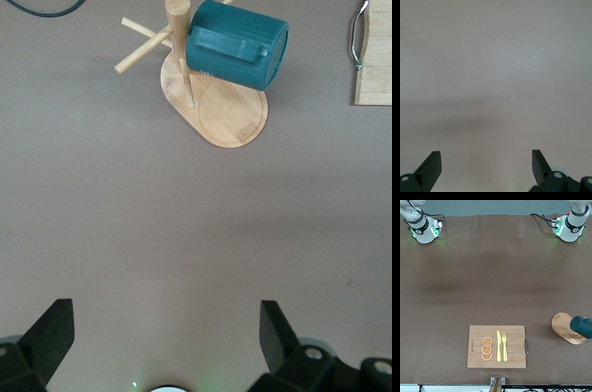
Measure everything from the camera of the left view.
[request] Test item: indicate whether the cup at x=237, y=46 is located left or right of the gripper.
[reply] Right.
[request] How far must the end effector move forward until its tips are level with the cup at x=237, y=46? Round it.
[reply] 0.19m.
